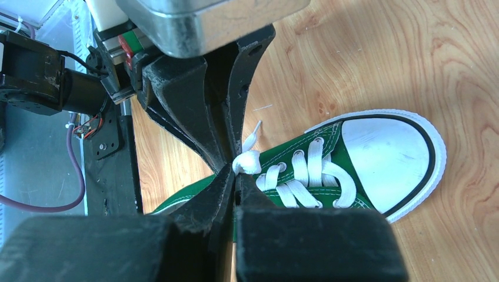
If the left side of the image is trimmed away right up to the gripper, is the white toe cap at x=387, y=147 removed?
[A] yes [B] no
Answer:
B
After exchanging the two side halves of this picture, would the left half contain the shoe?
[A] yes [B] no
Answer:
A
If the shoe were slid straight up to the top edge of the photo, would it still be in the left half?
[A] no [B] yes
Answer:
A
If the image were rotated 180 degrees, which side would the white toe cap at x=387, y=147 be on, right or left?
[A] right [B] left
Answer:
B
